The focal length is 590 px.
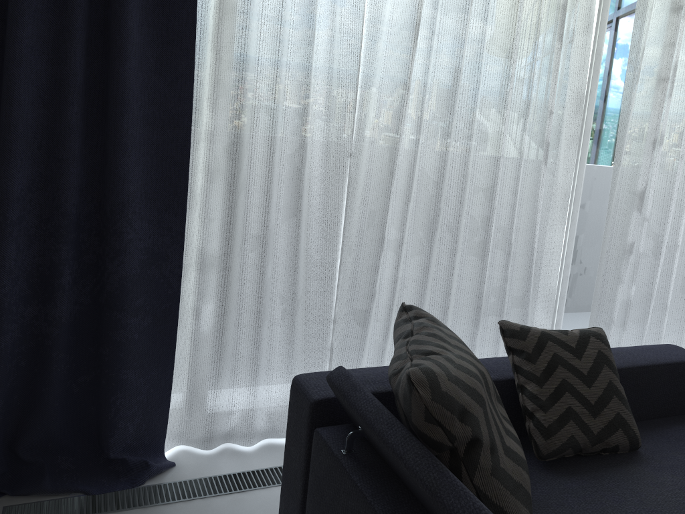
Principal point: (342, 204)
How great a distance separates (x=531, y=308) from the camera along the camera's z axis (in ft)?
8.88

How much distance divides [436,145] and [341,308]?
75cm

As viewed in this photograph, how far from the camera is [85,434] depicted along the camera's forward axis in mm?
1962

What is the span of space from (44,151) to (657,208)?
8.73 ft

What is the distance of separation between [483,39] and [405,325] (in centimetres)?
130

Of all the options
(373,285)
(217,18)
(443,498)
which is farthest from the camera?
(373,285)

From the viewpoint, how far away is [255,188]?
2.11m

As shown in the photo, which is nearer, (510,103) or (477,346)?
(510,103)

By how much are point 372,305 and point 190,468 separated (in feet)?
2.84

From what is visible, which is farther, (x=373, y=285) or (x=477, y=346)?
(x=477, y=346)

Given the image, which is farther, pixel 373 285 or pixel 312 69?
pixel 373 285

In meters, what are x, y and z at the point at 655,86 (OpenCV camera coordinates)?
(1.42, -0.53, 2.68)

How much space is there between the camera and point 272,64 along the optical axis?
2.04 m

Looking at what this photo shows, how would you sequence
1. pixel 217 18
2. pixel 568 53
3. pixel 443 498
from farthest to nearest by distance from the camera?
1. pixel 568 53
2. pixel 217 18
3. pixel 443 498

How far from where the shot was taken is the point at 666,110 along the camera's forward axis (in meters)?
2.76

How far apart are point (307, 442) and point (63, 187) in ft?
3.35

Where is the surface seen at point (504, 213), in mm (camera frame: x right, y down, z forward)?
(703, 39, 2559)

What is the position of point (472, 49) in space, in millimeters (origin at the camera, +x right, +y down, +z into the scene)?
(522, -622, 2371)

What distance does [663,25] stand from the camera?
267cm

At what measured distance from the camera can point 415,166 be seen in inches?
91.4

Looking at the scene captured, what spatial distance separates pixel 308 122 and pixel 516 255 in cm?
117

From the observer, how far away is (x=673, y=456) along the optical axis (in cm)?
180

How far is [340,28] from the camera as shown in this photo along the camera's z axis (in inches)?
84.1
